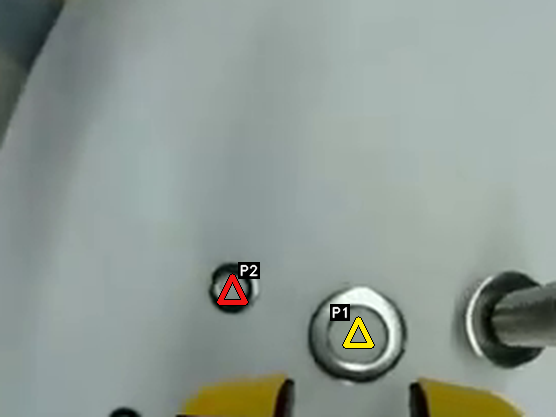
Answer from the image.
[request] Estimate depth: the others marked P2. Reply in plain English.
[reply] The depth of the others marked P2 is 0.157 meters.
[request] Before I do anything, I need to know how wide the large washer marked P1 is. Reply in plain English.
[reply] The large washer marked P1 has a width of 0.035 meters.
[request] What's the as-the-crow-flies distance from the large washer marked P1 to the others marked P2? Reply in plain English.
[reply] The segment joining the large washer marked P1 and the others marked P2 has a length of 0.050 meters.
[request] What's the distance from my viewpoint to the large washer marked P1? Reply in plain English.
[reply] The z-distance from the camera to the large washer marked P1 is 0.153 meters.
